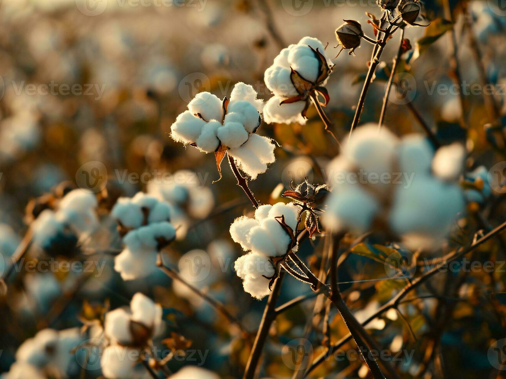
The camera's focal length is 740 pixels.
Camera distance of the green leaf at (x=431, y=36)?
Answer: Around 51.7 cm
